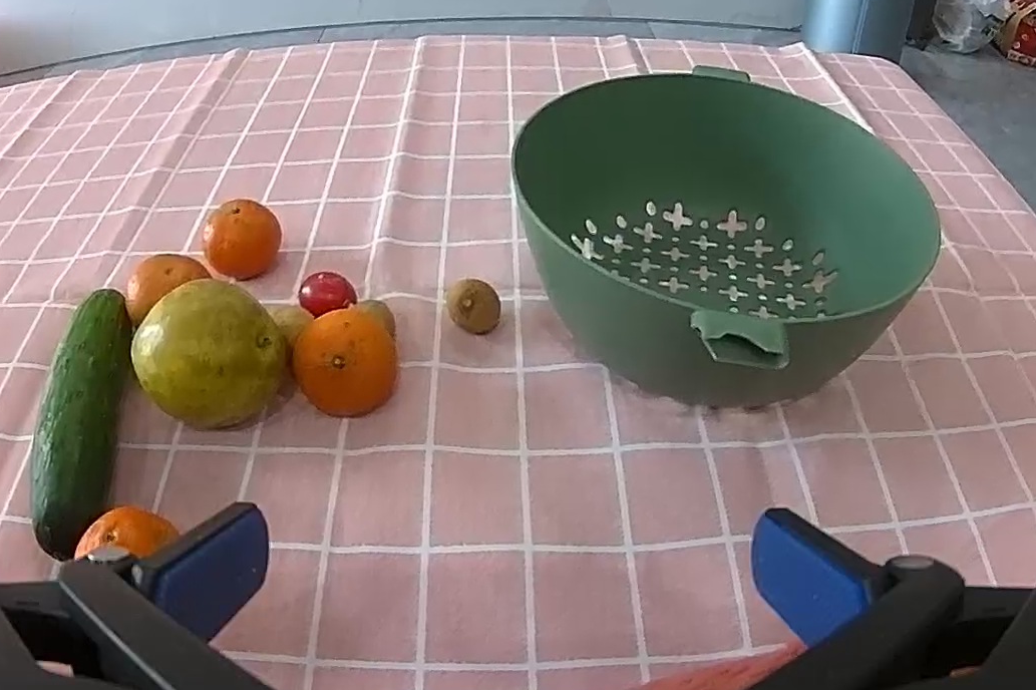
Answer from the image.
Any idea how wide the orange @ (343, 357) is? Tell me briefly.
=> About 1.7 in.
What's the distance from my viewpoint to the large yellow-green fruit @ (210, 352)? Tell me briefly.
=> About 10.7 in.
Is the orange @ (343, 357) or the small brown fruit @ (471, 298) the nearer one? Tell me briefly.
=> Going with the orange.
